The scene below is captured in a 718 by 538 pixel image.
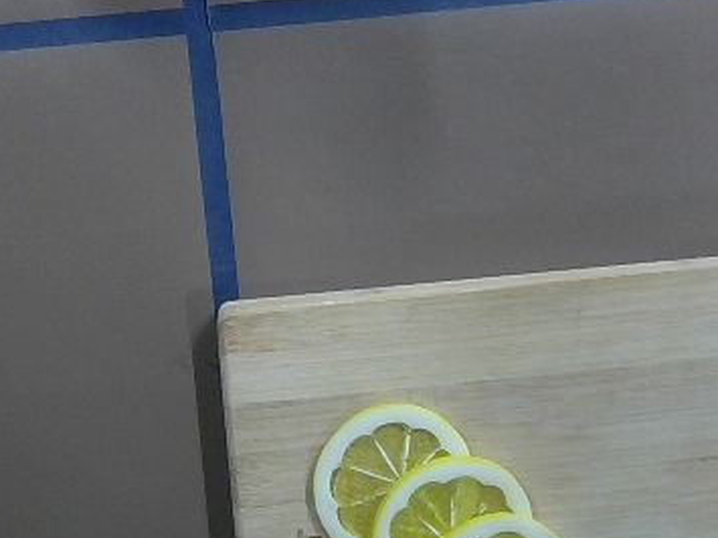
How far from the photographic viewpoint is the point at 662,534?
0.36 meters

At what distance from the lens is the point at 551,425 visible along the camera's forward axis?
35.4 cm

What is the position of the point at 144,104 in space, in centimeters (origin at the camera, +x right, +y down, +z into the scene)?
(-7.9, -6.1, 34.2)

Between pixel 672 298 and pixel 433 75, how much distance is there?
0.12 m

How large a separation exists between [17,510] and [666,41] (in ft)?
0.99

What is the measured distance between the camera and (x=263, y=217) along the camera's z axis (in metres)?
0.35

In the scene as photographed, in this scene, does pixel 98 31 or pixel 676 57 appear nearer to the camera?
pixel 98 31

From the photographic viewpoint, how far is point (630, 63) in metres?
0.36

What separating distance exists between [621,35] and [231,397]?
0.20m

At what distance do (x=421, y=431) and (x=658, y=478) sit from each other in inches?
3.57

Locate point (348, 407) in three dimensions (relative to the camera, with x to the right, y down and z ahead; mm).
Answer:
(-4, 50, 346)

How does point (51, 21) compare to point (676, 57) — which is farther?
point (676, 57)

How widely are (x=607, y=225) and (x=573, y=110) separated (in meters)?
0.05

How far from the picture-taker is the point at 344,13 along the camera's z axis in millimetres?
347

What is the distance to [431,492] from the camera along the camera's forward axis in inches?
13.60

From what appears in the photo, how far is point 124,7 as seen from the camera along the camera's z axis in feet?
1.11

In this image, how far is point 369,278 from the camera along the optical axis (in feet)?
1.17

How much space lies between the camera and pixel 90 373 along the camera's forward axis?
35.0cm

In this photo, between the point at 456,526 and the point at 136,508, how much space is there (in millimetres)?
119

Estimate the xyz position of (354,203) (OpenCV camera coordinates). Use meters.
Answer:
(-0.002, -0.025, 0.354)
